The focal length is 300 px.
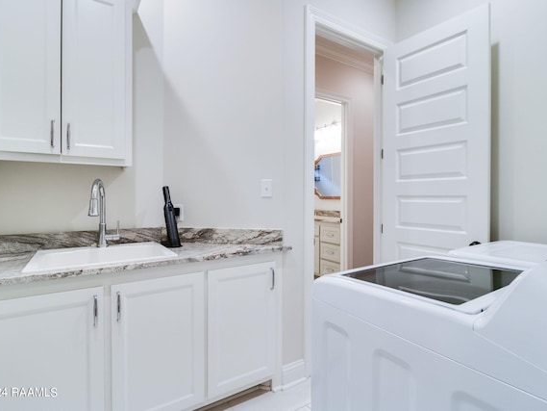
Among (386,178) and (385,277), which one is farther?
(386,178)

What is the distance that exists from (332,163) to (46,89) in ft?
11.3

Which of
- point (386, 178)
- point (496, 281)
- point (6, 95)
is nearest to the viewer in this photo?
point (496, 281)

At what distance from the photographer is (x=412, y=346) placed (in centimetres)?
66

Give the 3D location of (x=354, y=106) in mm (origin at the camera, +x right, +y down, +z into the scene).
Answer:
(978, -1197, 3576)

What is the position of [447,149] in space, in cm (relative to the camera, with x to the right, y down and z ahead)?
(111, -35, 187)

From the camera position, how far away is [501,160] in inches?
70.3

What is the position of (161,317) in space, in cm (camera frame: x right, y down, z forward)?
(-52, 52, 141)

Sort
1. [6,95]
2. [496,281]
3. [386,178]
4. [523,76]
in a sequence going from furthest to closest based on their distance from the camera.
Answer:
[386,178], [523,76], [6,95], [496,281]

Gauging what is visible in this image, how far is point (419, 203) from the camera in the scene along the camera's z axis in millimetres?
2033

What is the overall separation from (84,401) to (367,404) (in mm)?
1171

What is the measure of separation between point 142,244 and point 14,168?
2.41ft

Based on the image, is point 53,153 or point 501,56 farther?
point 501,56

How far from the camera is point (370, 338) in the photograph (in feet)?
2.47

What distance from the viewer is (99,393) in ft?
4.17

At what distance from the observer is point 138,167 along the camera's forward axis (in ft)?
6.11

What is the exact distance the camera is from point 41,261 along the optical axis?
1.38 m

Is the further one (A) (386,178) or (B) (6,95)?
(A) (386,178)

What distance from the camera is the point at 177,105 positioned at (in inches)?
75.0

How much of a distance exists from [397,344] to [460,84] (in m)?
1.75

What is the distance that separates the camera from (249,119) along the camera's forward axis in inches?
74.7

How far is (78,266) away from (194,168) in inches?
34.7

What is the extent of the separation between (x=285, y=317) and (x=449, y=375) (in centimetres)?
134
